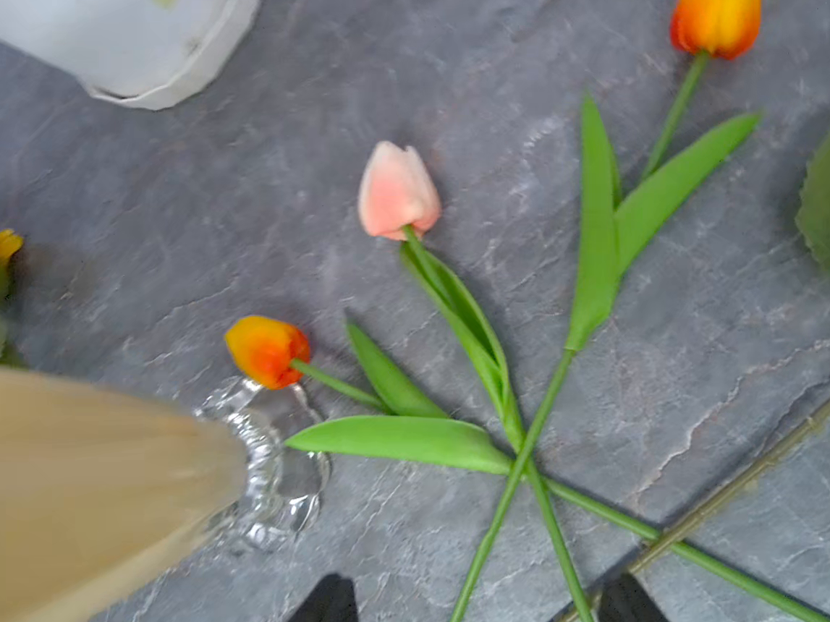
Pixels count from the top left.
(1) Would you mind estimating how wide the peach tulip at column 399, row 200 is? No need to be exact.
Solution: The span of the peach tulip at column 399, row 200 from edge to edge is 4 centimetres.
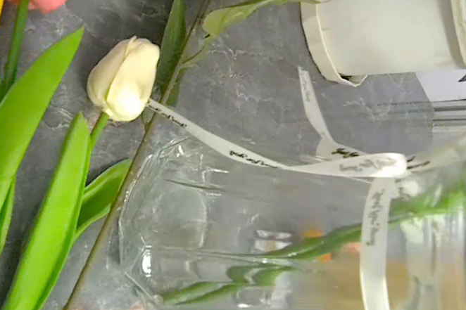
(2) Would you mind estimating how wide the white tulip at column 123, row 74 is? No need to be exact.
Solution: The span of the white tulip at column 123, row 74 from edge to edge is 3 centimetres.
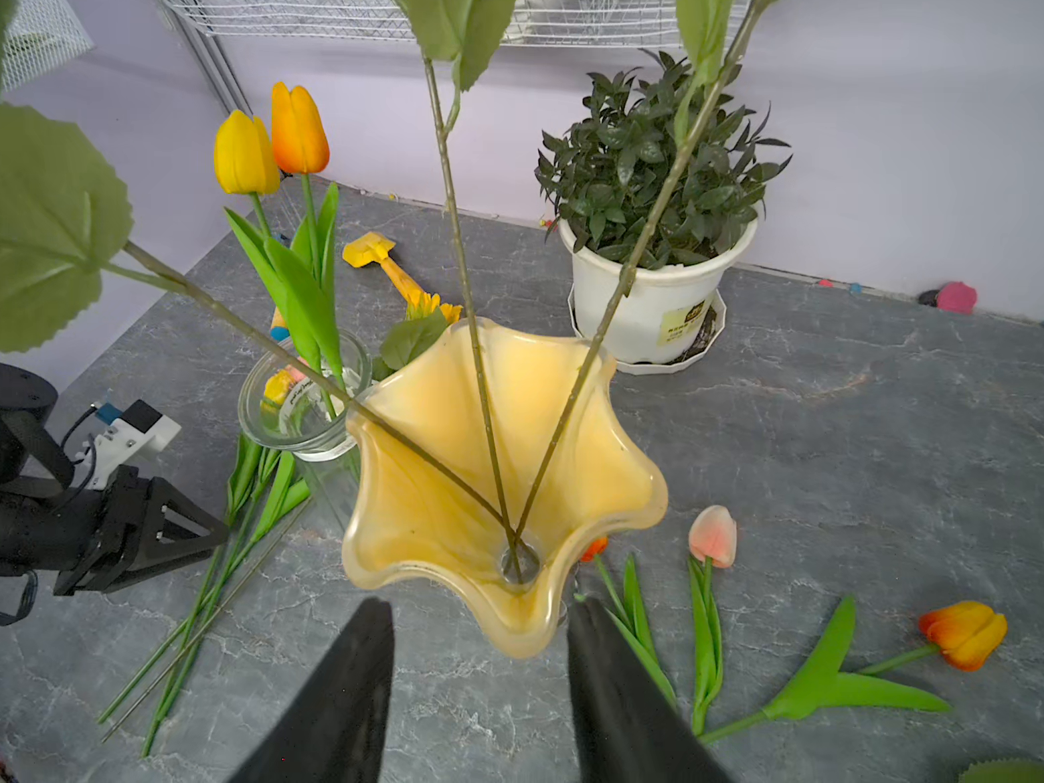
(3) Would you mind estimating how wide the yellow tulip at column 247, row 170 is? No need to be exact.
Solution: The span of the yellow tulip at column 247, row 170 from edge to edge is 3 centimetres.
